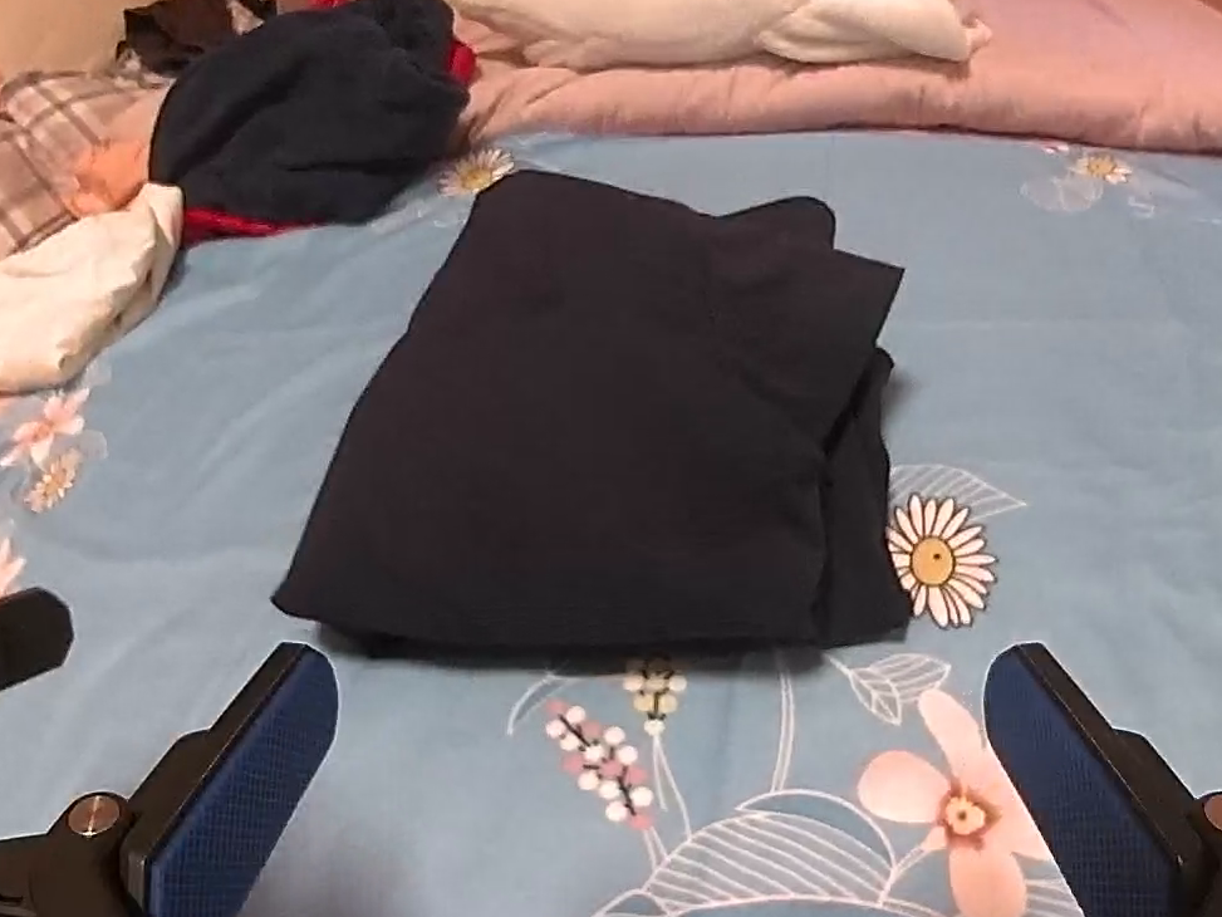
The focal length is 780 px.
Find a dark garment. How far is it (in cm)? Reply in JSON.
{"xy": [621, 430], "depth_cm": 31.6}
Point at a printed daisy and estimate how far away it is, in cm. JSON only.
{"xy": [941, 562], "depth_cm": 30.8}
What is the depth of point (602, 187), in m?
0.449
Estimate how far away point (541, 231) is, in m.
0.427
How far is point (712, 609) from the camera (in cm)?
26.0
